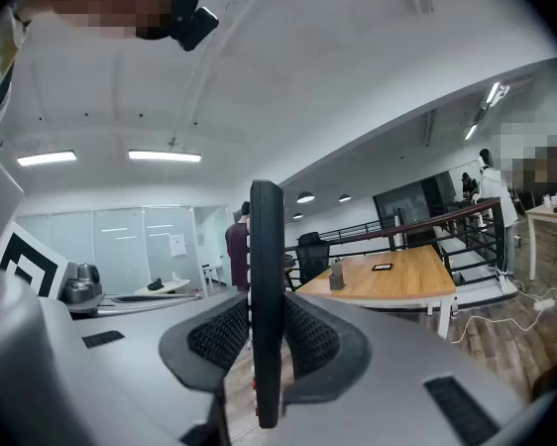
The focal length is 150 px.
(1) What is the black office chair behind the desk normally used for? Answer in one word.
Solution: Sitting
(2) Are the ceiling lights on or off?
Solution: The ceiling lights are on.
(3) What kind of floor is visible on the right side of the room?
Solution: The floor on the right looks like it is made of wood planks.
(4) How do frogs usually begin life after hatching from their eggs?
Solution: Frogs usually begin life as tadpoles that live in water.
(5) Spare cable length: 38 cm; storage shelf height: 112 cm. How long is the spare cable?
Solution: 38 cm
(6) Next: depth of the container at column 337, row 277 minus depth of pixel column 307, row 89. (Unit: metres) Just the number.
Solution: -1.04
